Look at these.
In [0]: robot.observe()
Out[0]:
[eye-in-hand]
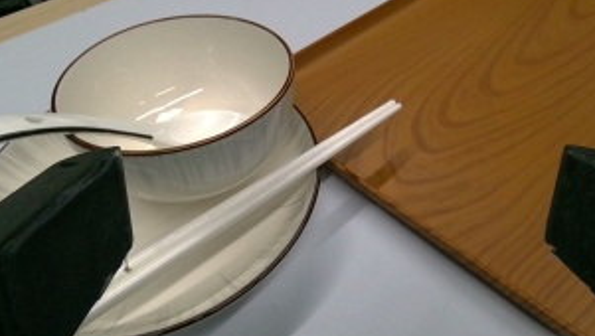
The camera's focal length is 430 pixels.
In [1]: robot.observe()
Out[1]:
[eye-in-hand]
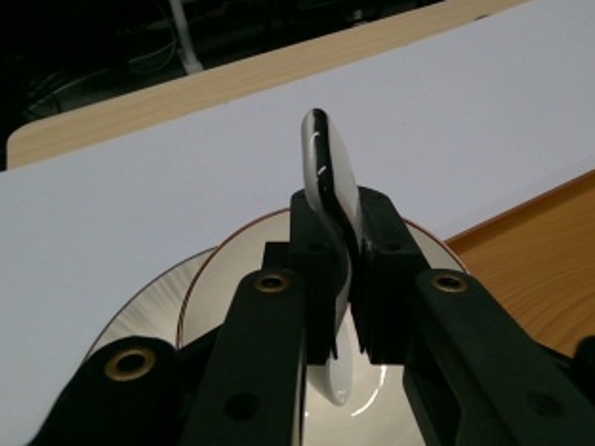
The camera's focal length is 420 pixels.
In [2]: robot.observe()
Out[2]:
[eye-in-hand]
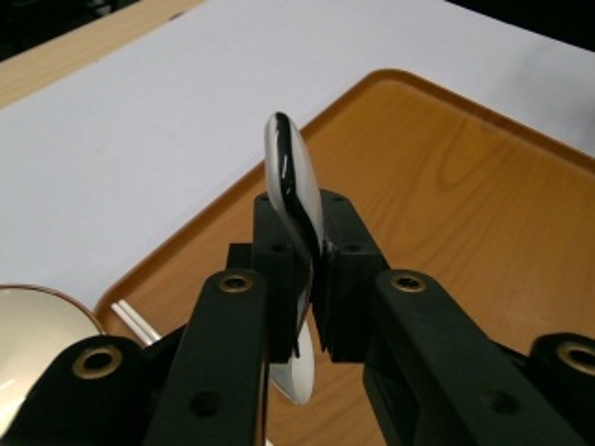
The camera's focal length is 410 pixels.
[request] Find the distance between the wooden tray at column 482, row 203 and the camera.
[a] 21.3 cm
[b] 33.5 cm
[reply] b
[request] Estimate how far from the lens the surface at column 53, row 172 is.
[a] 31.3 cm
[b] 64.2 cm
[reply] a
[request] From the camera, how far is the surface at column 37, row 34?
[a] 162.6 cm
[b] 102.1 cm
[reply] b
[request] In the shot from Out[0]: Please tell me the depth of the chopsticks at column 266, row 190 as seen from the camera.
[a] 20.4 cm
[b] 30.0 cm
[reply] a
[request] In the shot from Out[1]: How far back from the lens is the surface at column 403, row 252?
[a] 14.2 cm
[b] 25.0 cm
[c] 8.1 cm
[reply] c
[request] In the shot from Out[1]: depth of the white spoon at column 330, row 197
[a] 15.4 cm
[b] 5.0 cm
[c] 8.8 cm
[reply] c
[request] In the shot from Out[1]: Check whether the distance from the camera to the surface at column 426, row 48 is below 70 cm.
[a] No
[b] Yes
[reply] b
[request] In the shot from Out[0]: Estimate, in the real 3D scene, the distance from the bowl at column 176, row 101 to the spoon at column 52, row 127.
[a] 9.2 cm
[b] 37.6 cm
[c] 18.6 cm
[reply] a
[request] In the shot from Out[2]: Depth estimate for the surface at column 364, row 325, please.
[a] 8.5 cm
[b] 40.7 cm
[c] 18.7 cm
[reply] a
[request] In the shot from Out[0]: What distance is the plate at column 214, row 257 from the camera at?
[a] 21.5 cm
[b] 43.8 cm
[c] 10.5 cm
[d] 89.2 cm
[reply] a
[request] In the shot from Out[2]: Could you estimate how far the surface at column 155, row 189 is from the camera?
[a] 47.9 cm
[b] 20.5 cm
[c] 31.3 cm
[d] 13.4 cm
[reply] c
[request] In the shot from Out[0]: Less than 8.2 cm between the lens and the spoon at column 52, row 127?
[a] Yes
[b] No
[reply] b
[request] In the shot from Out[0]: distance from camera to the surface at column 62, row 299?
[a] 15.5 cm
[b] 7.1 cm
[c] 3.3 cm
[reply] b
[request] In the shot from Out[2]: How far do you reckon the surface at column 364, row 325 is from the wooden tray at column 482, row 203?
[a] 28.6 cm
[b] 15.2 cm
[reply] a
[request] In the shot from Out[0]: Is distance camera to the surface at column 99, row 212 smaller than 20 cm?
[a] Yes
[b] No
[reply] a
